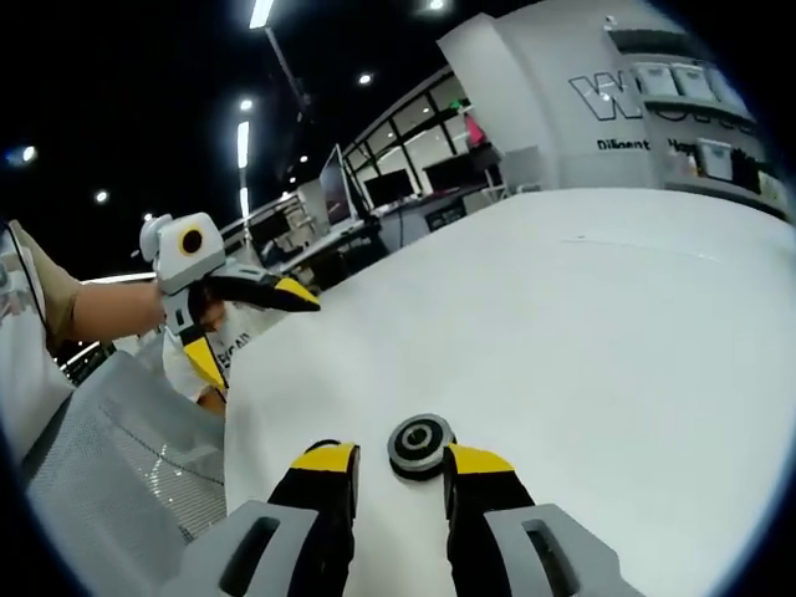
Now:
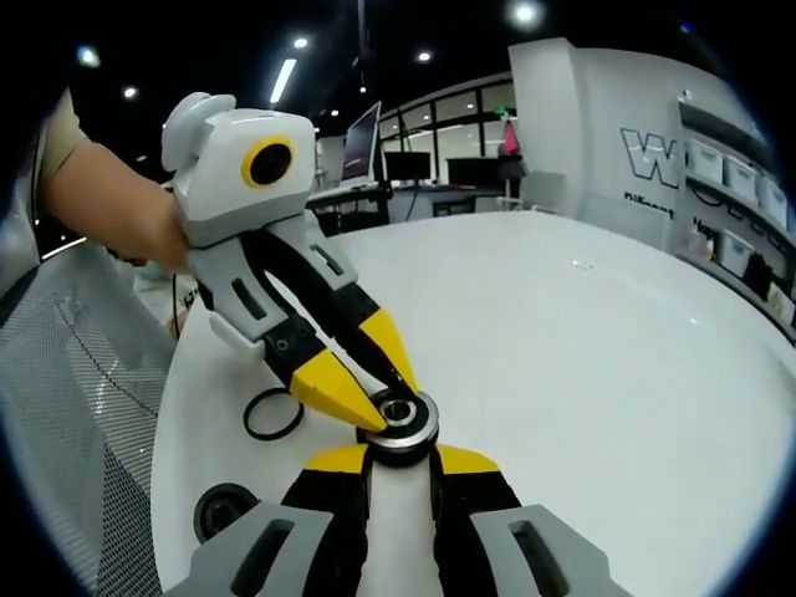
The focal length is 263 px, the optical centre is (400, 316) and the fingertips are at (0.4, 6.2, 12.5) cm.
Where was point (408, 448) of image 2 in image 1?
[427, 466]
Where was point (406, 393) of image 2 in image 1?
[422, 419]
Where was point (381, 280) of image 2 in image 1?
[388, 315]
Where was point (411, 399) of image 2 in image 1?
[427, 424]
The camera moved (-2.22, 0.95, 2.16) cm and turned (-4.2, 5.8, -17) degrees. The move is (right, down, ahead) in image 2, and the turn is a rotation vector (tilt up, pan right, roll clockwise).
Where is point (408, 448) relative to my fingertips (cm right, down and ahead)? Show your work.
In image 1: (427, 466)
Lens distortion: too large to triangulate
Depth ≈ 11.2 cm
Right of the camera ≈ 0.4 cm
Down from the camera ≈ 6.2 cm
Offset = (right, down, depth) − fingertips = (0.4, 6.2, 11.2) − (0.4, 6.2, 12.5) = (0.0, 0.0, -1.3) cm
Between the fingers? yes
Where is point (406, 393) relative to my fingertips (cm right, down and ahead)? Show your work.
In image 1: (422, 419)
Lens distortion: small
Corrected for the turn = (422, 419) rotated by (4.2, -5.8, 17) degrees = (368, 396)
Disparity in x = 368 − 406 = -38 px
Pixels from centre = 368 − 400 = -32 px
Depth = (focal length × move right − pixels from centre × move ahead) ÷ disparity = (263 × (-2.22) − (-32) × 2.16) ÷ (-38) = (-583.86 − (-69.12)) ÷ (-38) = -514.74 ÷ (-38) = 13.5 cm
Right of the camera = (x − centre x) × depth ÷ focal length = (406 − 400) × 13.5 ÷ 263 = 0.3 cm
Down from the camera = (y − centre y) × depth ÷ focal length = (393 − 316) × 13.5 ÷ 263 = 4.0 cm
Offset = (right, down, depth) − fingertips = (0.3, 4.0, 13.5) − (0.4, 6.2, 12.5) = (-0.1, -2.2, 1.0) cm
Between the fingers? no
